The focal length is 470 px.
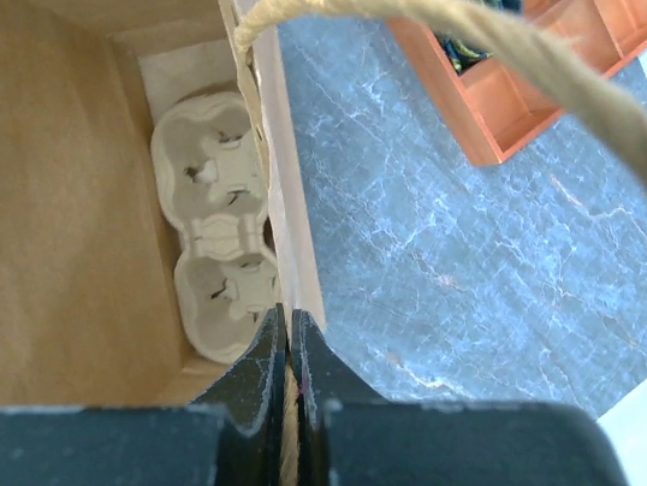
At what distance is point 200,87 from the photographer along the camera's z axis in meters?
0.358

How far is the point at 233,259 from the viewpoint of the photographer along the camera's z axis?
351 mm

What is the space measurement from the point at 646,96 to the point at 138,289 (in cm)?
59.1

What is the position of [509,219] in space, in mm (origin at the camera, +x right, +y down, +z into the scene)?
(201, -25, 522)

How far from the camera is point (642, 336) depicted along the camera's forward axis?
590 mm

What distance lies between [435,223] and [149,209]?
28.7 cm

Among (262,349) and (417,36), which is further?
(417,36)

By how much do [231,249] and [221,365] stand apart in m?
0.094

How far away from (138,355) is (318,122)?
26.6 centimetres

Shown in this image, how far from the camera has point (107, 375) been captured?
276 mm

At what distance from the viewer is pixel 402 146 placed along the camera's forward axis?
47.9 cm

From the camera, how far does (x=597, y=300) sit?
0.565 meters

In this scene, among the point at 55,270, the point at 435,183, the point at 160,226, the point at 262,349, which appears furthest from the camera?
the point at 435,183

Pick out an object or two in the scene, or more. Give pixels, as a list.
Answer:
- rope handle (457,34)
- paper bag (35,202)

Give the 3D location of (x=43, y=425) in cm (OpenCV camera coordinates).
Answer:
(-2.0, 1.3, 3.2)

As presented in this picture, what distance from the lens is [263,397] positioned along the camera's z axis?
7.8 cm

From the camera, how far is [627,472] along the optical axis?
54.1cm

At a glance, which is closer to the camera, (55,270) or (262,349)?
(262,349)
